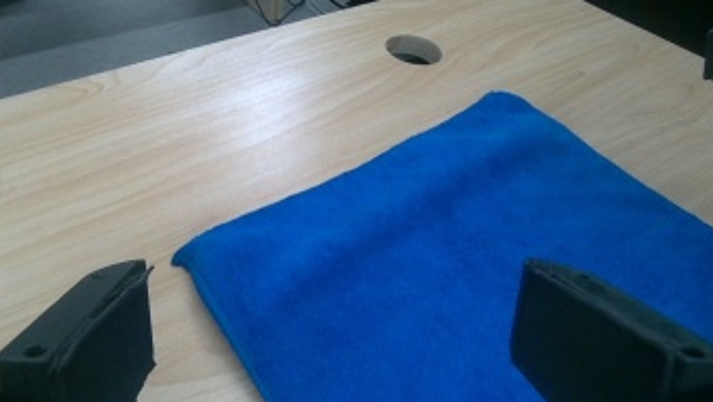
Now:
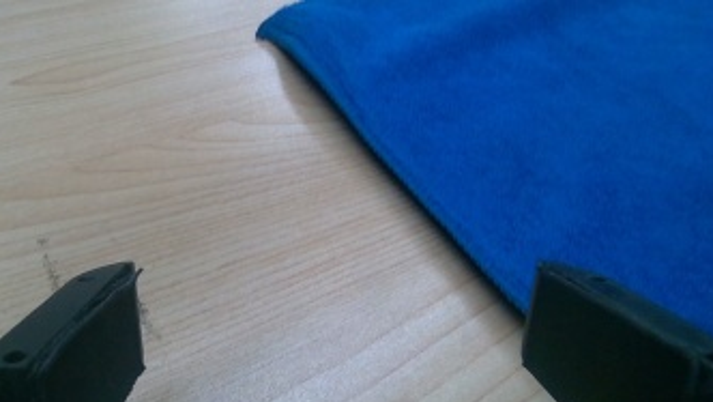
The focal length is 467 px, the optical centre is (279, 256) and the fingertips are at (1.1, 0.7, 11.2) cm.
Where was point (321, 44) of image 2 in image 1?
[226, 277]
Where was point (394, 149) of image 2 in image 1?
[288, 393]
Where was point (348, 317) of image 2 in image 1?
out of view
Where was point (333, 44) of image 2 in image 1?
[239, 272]
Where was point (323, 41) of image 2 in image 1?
[228, 273]
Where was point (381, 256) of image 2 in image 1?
out of view
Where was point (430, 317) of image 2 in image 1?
out of view
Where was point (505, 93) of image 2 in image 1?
[398, 301]
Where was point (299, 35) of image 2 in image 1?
[205, 274]
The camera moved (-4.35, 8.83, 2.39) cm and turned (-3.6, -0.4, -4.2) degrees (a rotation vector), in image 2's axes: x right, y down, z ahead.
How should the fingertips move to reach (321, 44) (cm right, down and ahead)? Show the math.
Match in image 1: (226, 277)
Lens distortion: small
Corrected for the turn = (226, 277) rotated by (3.6, 0.4, 4.2) degrees = (229, 244)
Parallax in y = 244 - 44 = 200 px
Pixels from centre = 244 - 256 = -12 px
Depth = (focal length * move down - pixels from centre * move ahead) / parallax = (467 * 8.83 - (-12) * 2.39) / 200 = (4123.61 - (-28.68)) / 200 = 4152.29 / 200 = 20.8 cm
Right of the camera = (x - centre x) * depth / focal length = (321 - 279) * 20.8 / 467 = 1.9 cm
Down from the camera = (y - centre y) * depth / focal length = (44 - 256) * 20.8 / 467 = -9.4 cm
Offset = (right, down, depth) - fingertips = (1.9, -9.4, 20.8) - (1.1, 0.7, 11.2) = (0.8, -10.1, 9.6) cm
Between the fingers? no
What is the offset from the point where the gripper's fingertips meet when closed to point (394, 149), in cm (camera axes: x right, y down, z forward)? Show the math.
Match in image 1: (288, 393)
Lens distortion: small
Corrected for the turn = (288, 393) rotated by (3.6, 0.4, 4.2) degrees = (282, 362)
Parallax in y = 362 - 149 = 213 px
Pixels from centre = 362 - 256 = 106 px
Depth = (focal length * move down - pixels from centre * move ahead) / parallax = (467 * 8.83 - 106 * 2.39) / 213 = (4123.61 - 253.34) / 213 = 3870.27 / 213 = 18.2 cm
Right of the camera = (x - centre x) * depth / focal length = (394 - 279) * 18.2 / 467 = 4.5 cm
Down from the camera = (y - centre y) * depth / focal length = (149 - 256) * 18.2 / 467 = -4.2 cm
Offset = (right, down, depth) - fingertips = (4.5, -4.2, 18.2) - (1.1, 0.7, 11.2) = (3.4, -4.9, 7.0) cm
Between the fingers? no
